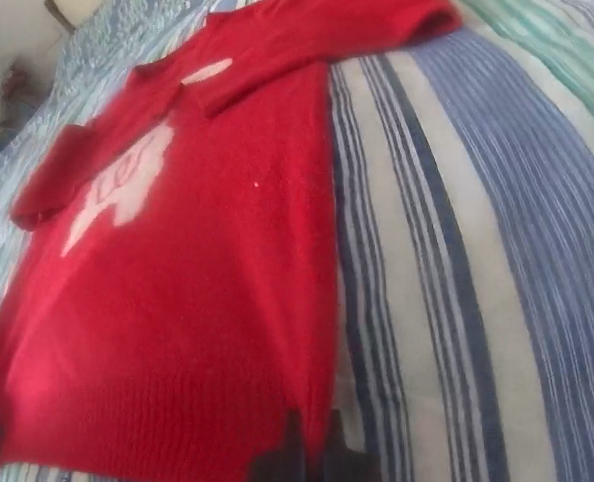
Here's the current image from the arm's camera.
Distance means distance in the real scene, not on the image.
The segment joining the spot at pixel (500, 88) and the spot at pixel (238, 207) has a length of 14.5 centimeters.
The segment joining the spot at pixel (327, 133) and the spot at pixel (64, 453) has a length of 21.1 centimeters.
The segment joining the spot at pixel (289, 140) and the spot at pixel (268, 422) has a length of 13.5 centimeters.
Comparing the spot at pixel (64, 453) and the spot at pixel (573, 454), the smaller distance from the camera belongs to the spot at pixel (573, 454).
The camera is separated from the spot at pixel (289, 140) by 19.0 centimeters.
The camera's distance to the spot at pixel (327, 133) comes out to 19.2 centimeters.
Of the two, the spot at pixel (268, 422) and the spot at pixel (238, 207), the one nearest the camera is the spot at pixel (268, 422).
The spot at pixel (500, 88) is at a depth of 16.6 centimeters.
